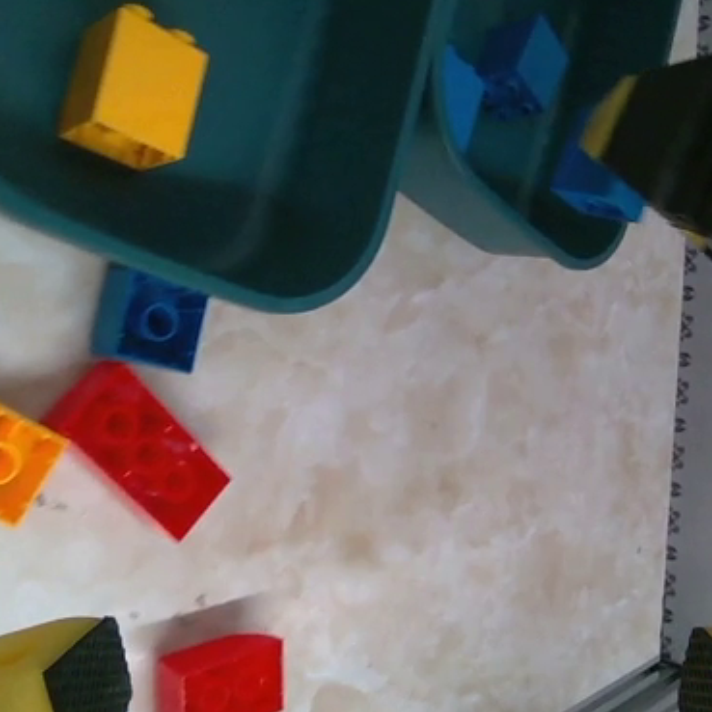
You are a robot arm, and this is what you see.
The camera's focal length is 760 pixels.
Is it accurate to tell a viewer of this photo that the blue brick seen at 464,87 sits on the left side of the blue lego seen at 151,319?
1) yes
2) no
Answer:
2) no
In the camera image, is it false that the blue brick seen at 464,87 isn't on the blue lego seen at 151,319's left?
1) no
2) yes
Answer:
1) no
